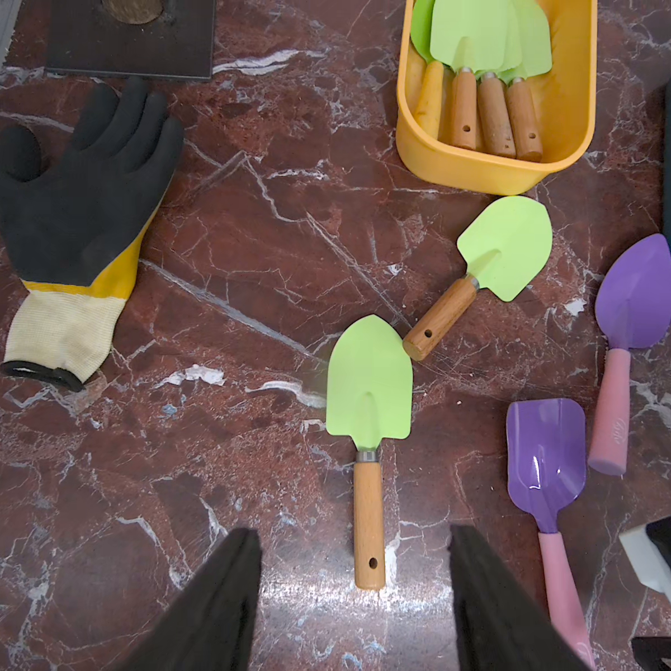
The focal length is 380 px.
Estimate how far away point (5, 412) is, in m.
0.292
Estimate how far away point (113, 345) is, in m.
0.308
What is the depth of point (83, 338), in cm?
30.1
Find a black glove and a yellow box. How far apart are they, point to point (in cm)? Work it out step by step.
Black glove: pixel (80, 192), depth ≈ 28.7 cm
Yellow box: pixel (487, 174), depth ≈ 31.2 cm
Difference in the image plane ≈ 32.0 cm
Depth difference = 31.2 - 28.7 = 2.5 cm
Total distance = √(difference in the image plane² + depth difference²) = √(32.0² + 2.5²) = 32.1 cm
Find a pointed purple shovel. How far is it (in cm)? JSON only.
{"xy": [635, 297], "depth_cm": 35.2}
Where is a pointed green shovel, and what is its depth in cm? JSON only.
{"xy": [369, 395], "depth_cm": 31.8}
